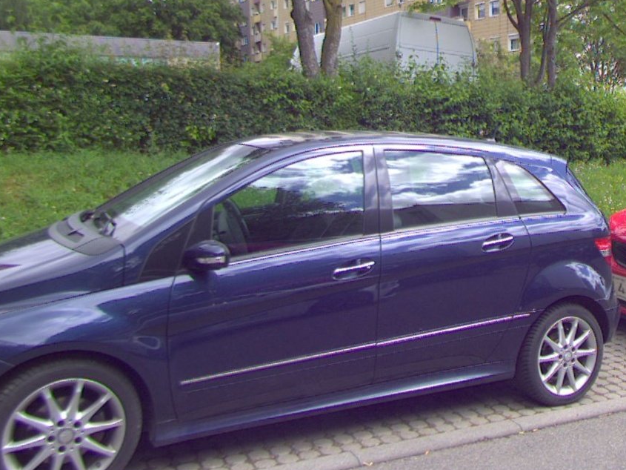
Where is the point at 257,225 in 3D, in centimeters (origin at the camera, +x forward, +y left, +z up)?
(521, 36, 6)

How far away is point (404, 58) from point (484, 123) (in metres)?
1.73

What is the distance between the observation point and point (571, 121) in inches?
501

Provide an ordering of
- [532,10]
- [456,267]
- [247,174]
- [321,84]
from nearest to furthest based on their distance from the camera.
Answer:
[247,174] → [456,267] → [321,84] → [532,10]

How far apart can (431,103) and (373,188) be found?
25.1 feet

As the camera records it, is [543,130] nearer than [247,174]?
No

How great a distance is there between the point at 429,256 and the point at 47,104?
265 inches

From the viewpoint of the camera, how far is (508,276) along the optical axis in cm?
415

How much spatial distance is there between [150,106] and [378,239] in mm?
6680

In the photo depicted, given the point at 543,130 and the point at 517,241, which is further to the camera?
the point at 543,130

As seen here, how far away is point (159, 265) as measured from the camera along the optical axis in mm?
3524

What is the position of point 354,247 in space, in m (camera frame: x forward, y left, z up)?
(3.78, -0.22, -0.06)

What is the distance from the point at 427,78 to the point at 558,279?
7596mm

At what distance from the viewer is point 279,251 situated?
3.73 meters

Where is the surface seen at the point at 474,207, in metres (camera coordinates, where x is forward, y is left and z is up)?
(4.59, -1.03, 0.16)

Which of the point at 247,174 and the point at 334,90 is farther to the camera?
the point at 334,90

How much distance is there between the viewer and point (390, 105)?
11001 mm

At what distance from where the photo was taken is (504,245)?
415cm

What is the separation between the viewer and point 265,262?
12.0 feet

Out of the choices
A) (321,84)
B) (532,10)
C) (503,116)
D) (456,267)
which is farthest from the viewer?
(532,10)

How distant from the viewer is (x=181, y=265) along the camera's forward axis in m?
3.56

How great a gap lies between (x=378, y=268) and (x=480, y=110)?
8650 mm

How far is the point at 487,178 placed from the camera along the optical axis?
164 inches
